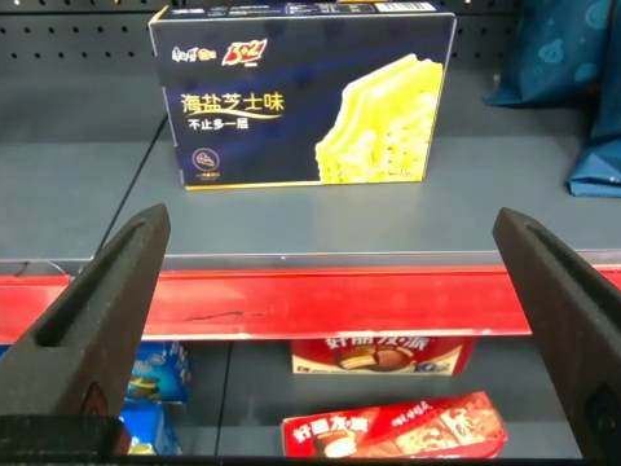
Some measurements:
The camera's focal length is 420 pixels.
Input: How far does the camera sit from the blue box at column 300, row 97?
Output: 24.0 cm
Input: Compare the depth of the spot at column 190, row 295 and the spot at column 582, row 378. Which is farther?
Output: the spot at column 190, row 295
Input: The spot at column 340, row 329: less than 18 cm from camera? Reply YES or NO.
Output: NO
Input: I'd like the distance from the camera to the spot at column 541, row 199.
Output: 26.7 cm
